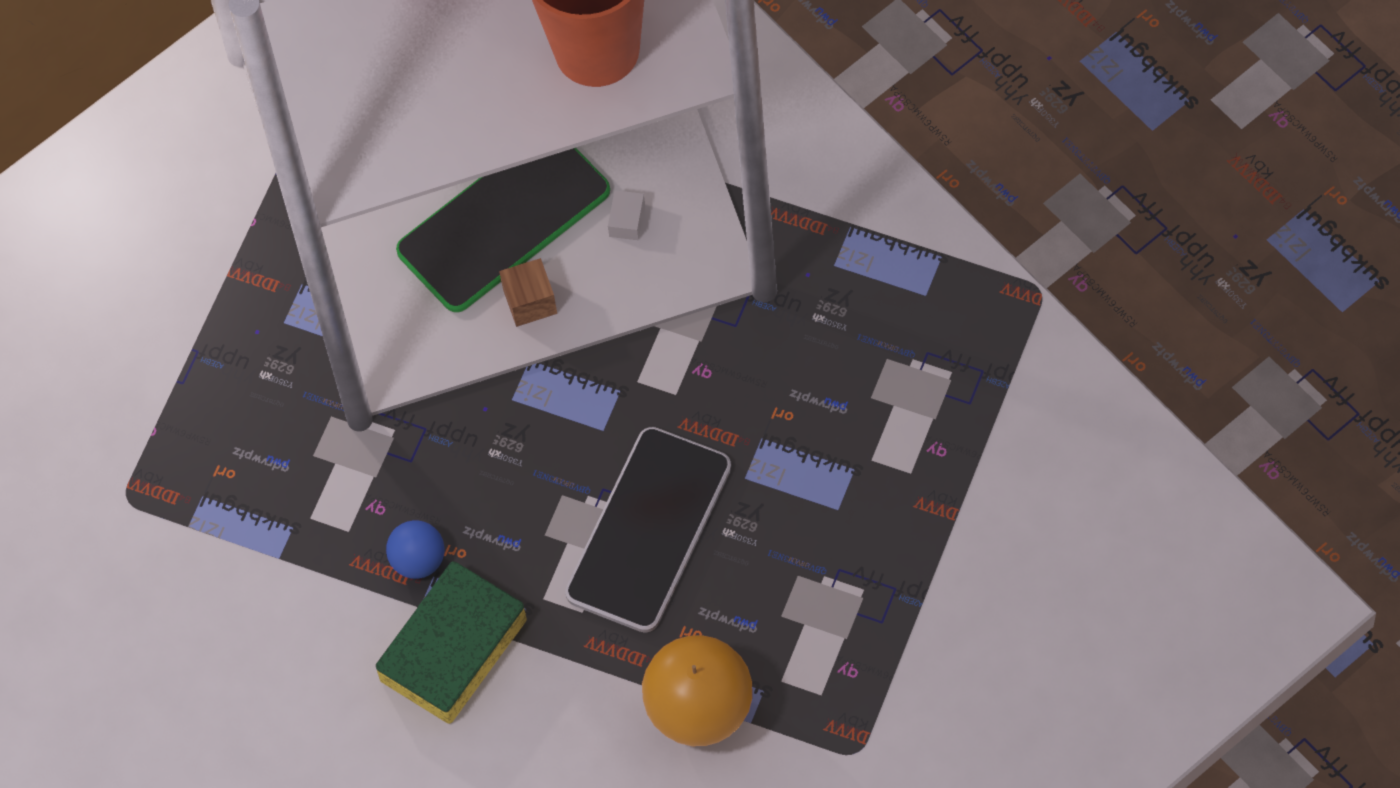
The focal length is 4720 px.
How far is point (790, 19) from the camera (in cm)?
416.2
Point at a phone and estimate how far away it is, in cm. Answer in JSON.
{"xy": [648, 529], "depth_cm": 324.7}
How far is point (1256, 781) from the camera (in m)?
3.843
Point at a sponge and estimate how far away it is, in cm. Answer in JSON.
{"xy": [451, 642], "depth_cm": 319.8}
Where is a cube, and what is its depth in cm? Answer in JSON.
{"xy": [528, 292], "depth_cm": 329.8}
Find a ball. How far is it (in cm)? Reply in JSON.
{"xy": [415, 549], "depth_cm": 321.7}
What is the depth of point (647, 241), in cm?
334.4
